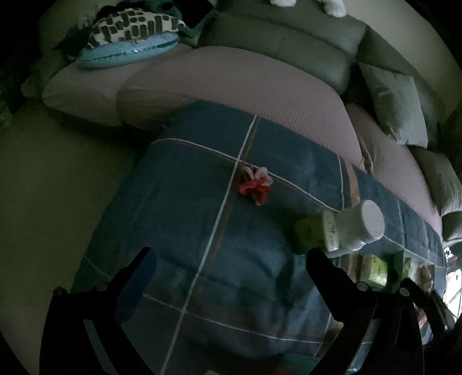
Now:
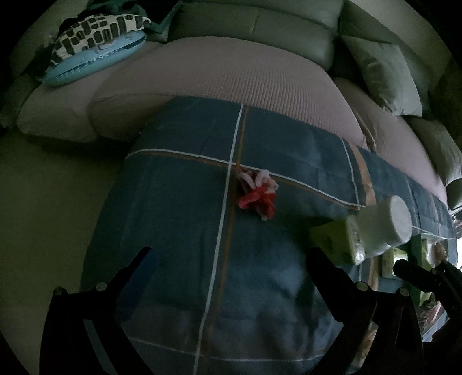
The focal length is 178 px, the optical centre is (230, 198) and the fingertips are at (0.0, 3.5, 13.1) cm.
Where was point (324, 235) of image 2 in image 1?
[305, 225]
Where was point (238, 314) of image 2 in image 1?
[225, 280]
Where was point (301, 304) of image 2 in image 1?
[280, 284]
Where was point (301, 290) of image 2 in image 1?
[282, 271]
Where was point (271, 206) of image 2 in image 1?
[265, 195]
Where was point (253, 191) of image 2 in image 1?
[251, 181]
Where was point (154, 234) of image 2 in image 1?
[166, 204]
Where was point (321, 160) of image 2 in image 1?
[314, 170]
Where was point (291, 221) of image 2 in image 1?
[280, 212]
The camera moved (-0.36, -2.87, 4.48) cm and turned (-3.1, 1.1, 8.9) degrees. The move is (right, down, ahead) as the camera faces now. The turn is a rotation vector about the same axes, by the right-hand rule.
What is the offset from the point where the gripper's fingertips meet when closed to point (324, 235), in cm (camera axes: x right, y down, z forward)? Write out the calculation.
Match in image 1: (305, 225)
Lens distortion: too large to triangulate
Estimated depth ≈ 16.0 cm
Right of the camera ≈ 9.7 cm
Down from the camera ≈ 3.8 cm
From the fingertips = (right, down, depth) − fingertips = (9.7, 3.8, 16.0) − (0.0, 3.5, 13.1) = (9.7, 0.3, 2.9) cm
If I closed now, would that point be between the fingertips? no
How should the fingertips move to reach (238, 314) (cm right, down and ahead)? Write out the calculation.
Match in image 1: (225, 280)
Lens distortion: too large to triangulate
Estimated depth ≈ 13.9 cm
Right of the camera ≈ 0.8 cm
Down from the camera ≈ 10.8 cm
From the fingertips = (right, down, depth) − fingertips = (0.8, 10.8, 13.9) − (0.0, 3.5, 13.1) = (0.8, 7.3, 0.8) cm
If I closed now, would that point be between the fingertips? no
